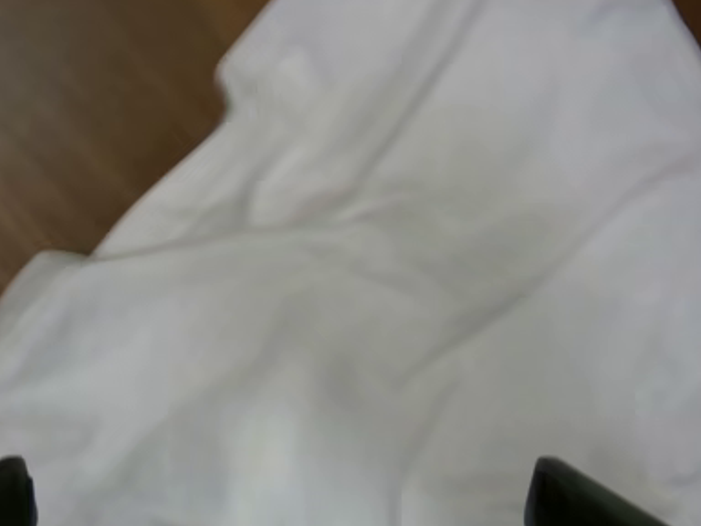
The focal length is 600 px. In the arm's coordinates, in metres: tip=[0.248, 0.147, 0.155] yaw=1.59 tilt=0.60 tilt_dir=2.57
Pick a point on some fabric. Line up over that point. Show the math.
Fabric: pixel (470, 269)
Spot straight below the gripper: (139, 366)
Gap right in the image ≈ 0.177 m
Gap up in the image ≈ 0.047 m
Image right, in the arm's axes = (cos(yaw), sin(yaw)) = (cos(1.59), sin(1.59)) = (-0.019, 1.000)
Image up, in the arm's axes = (-sin(yaw), cos(yaw)) = (-1.000, -0.019)
Move = gap right × image right + gap up × image up = 0.177 × (-0.019, 1.000) + 0.047 × (-1.000, -0.019) = (-0.050, 0.176) m
Target = tip + move = (0.248, 0.147) + (-0.050, 0.176) = (0.198, 0.323) m
Distance to move = √((-0.050)² + 0.176²) = 0.183 m
Lined up before the move (within 0.02 m)? 0.183 ≥ 0.02, so no
